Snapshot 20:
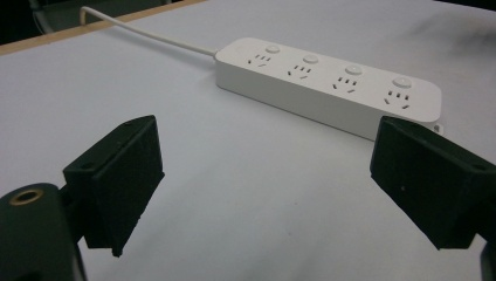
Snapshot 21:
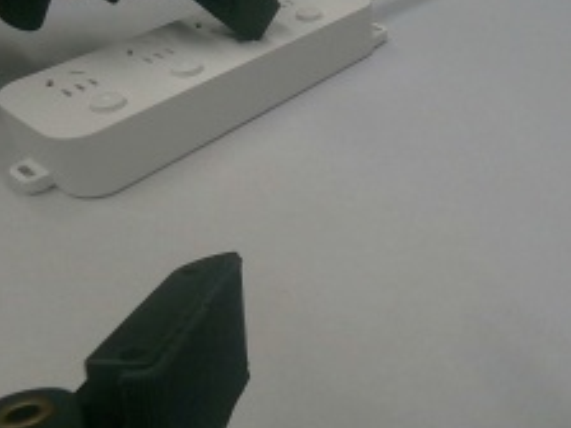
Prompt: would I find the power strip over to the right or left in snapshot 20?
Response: right

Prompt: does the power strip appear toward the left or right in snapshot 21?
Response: left

